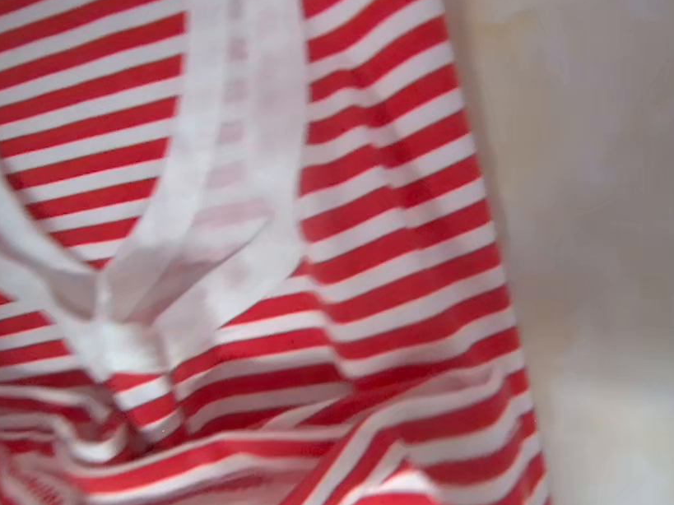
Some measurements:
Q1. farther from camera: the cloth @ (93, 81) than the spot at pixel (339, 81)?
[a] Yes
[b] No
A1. a

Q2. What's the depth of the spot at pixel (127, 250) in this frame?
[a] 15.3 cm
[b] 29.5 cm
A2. a

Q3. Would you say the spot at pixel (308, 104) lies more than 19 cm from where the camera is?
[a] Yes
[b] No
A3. b

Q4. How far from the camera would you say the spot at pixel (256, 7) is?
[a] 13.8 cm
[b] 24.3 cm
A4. a

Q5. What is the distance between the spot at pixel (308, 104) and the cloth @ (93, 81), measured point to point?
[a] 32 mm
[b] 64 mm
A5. b

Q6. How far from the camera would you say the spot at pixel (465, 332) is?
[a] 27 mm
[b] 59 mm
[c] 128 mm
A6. c

